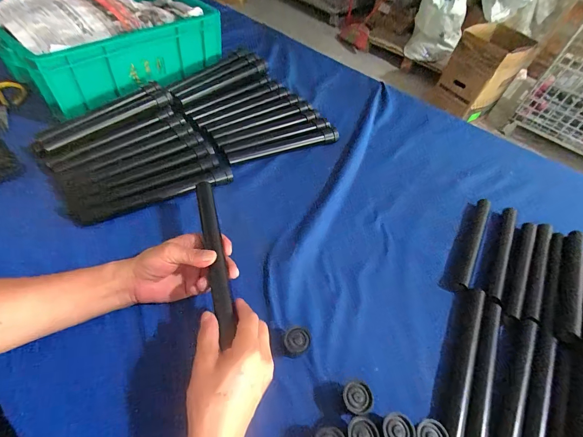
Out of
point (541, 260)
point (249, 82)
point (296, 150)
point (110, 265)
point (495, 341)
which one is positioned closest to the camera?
point (110, 265)

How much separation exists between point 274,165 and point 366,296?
1.012 ft

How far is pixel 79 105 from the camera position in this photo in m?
0.571

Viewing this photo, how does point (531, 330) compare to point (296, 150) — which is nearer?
point (531, 330)

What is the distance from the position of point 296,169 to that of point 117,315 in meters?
0.387

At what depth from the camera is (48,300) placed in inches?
13.76

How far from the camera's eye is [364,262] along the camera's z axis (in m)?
0.488

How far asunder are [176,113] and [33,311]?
43.4 cm

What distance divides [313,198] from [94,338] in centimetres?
39.2

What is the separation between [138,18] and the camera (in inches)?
24.13

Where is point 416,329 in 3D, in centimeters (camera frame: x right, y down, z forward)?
(17.7, 15.6, 43.2)

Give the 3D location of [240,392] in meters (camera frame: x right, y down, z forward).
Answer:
(-0.048, 0.163, 0.288)

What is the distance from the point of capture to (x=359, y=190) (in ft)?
1.922

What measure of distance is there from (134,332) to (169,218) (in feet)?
0.668

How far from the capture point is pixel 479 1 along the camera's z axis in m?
2.027

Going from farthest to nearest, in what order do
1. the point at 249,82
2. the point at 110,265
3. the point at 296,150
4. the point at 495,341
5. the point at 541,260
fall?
the point at 249,82
the point at 296,150
the point at 541,260
the point at 495,341
the point at 110,265

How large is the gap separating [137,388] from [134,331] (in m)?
0.068

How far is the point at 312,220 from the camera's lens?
0.529m

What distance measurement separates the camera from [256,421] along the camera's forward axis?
0.352 metres

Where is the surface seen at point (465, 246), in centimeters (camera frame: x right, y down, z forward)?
(29.9, 4.8, 52.6)

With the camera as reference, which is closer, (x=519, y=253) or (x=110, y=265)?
(x=110, y=265)

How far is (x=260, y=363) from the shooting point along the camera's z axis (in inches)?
11.84

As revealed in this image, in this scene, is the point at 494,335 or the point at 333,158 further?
the point at 333,158
